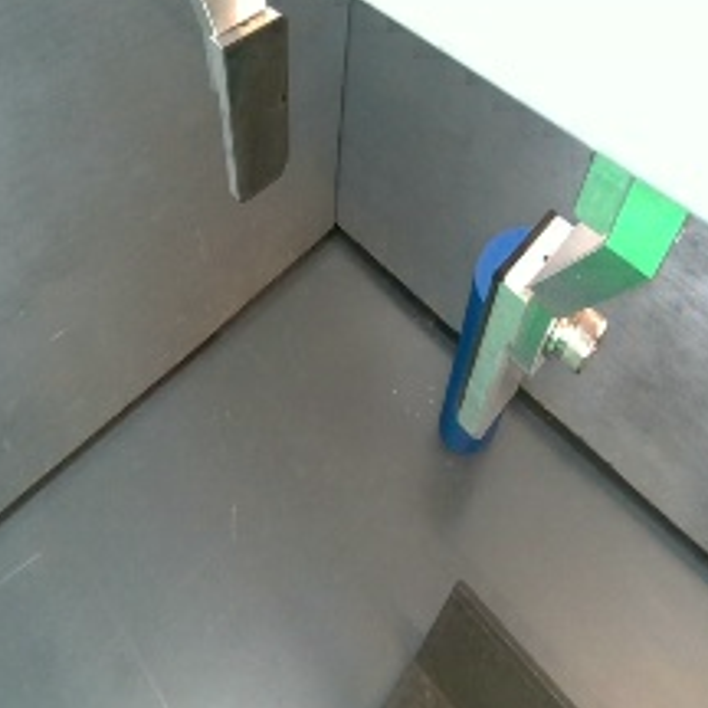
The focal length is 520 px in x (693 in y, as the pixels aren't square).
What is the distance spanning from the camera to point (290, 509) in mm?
304

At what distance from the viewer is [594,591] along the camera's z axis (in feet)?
0.950

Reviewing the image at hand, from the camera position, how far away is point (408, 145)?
38.9cm

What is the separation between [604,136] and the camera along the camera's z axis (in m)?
0.072

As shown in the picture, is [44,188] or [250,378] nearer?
[44,188]

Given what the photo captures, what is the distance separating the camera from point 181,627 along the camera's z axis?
267 millimetres

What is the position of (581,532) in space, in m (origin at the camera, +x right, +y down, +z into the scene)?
(0.134, 0.079, 0.306)

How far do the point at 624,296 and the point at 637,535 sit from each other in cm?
10.7

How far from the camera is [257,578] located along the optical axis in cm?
28.3

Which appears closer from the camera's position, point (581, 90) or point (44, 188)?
point (581, 90)

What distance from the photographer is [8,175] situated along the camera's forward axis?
285 mm

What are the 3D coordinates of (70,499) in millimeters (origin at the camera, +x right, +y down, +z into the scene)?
(-172, 66, 299)

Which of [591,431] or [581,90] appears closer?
[581,90]

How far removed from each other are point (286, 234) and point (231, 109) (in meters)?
0.269

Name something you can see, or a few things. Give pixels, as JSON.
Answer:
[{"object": "peg", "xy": [483, 365]}]

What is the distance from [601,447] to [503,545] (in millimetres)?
78

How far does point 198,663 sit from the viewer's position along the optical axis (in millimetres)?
259

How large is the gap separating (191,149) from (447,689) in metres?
0.293
